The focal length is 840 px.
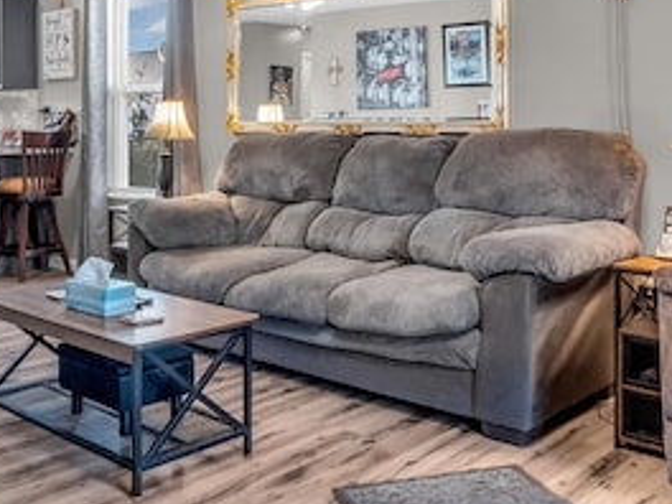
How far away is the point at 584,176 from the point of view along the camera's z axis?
11.3 ft

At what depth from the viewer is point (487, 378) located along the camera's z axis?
9.78 feet

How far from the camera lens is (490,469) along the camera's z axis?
2.75 meters

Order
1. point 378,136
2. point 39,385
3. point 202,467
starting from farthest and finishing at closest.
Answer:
1. point 378,136
2. point 39,385
3. point 202,467

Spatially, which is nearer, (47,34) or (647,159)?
(647,159)

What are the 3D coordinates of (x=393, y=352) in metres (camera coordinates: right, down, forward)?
(0.20, 0.35, 3.16)

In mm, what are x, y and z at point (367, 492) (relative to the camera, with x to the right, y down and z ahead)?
(85, 680, 2556)

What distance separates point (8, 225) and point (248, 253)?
277 cm

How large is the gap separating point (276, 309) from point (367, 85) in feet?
5.24

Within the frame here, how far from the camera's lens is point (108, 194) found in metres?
5.98

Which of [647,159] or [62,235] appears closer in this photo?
[647,159]

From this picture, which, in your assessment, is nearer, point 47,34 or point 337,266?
point 337,266

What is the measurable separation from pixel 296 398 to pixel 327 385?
20 centimetres

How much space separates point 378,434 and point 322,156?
1.70 meters

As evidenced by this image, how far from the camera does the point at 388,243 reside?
3789 mm

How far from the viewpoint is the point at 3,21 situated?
619 cm

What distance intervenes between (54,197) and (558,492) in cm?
435

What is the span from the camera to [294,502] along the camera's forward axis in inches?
98.4

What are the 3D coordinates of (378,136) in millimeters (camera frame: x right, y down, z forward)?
(204, -586, 4178)

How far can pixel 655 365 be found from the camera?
3001 mm

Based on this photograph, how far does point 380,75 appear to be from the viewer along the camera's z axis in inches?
173

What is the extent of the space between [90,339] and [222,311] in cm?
49

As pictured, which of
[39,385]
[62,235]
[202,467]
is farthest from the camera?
[62,235]
